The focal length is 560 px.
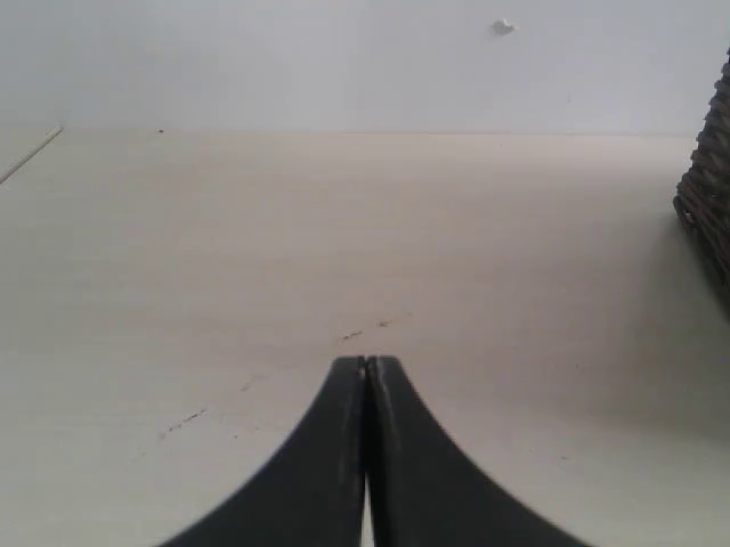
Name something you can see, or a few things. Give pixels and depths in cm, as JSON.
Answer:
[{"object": "bare table", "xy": [229, 262], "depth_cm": 45.6}]

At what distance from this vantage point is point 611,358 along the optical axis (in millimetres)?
370

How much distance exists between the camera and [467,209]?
53.2 cm

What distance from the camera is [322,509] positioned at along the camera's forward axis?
0.065 metres

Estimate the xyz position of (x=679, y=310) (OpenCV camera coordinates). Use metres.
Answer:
(0.229, 0.045, 0.411)

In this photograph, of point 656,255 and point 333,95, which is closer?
point 656,255

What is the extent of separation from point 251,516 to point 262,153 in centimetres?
59.4

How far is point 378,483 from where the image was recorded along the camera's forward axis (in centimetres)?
9.0

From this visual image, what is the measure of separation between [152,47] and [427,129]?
0.326 meters

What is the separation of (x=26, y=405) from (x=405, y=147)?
17.75 inches

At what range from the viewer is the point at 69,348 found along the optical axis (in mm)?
374

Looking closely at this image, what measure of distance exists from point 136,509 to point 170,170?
390 millimetres

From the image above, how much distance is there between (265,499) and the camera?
67 mm

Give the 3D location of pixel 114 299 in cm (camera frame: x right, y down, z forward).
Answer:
(-18.3, 3.7, 41.6)

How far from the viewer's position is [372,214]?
20.50 inches

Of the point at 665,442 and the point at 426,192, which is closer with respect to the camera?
the point at 665,442

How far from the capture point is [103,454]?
0.307 metres

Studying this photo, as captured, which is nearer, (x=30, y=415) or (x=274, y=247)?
(x=30, y=415)
